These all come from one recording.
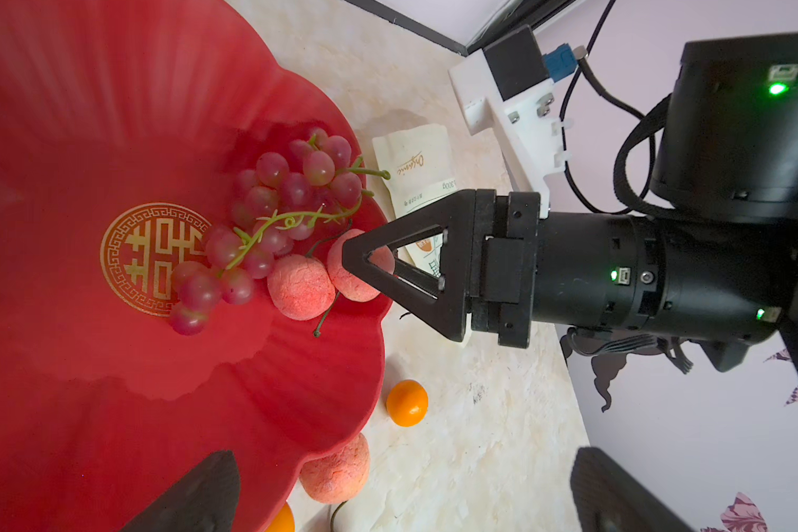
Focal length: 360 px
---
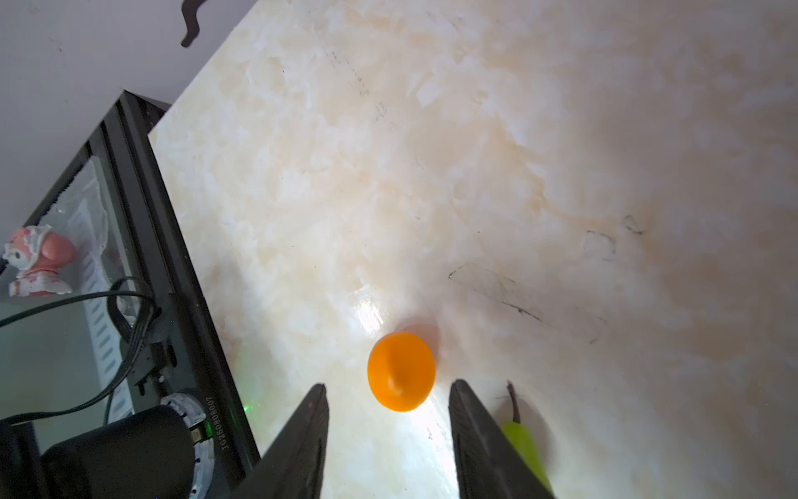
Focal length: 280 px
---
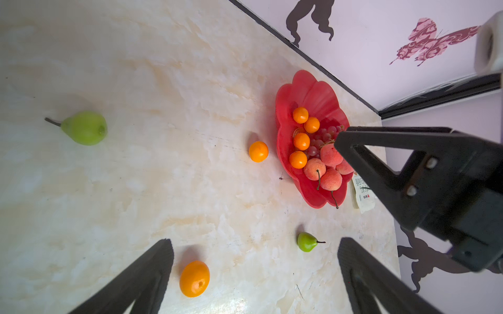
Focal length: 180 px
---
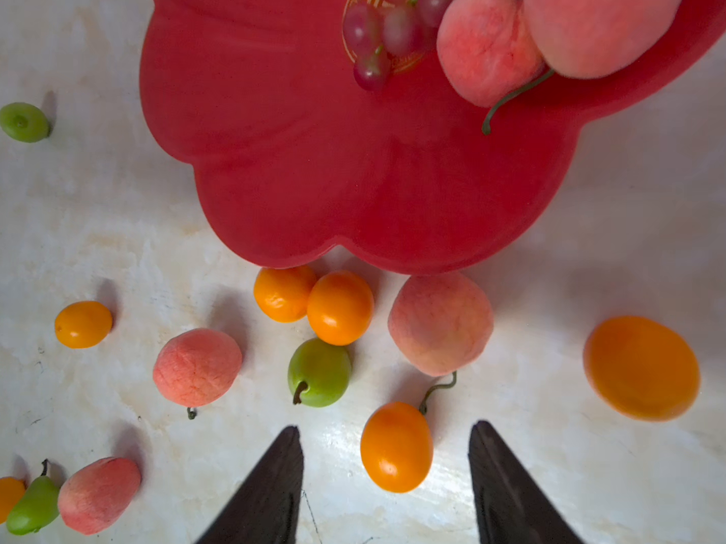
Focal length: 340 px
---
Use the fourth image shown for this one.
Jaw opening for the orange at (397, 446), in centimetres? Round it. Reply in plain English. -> 3 cm, roughly.
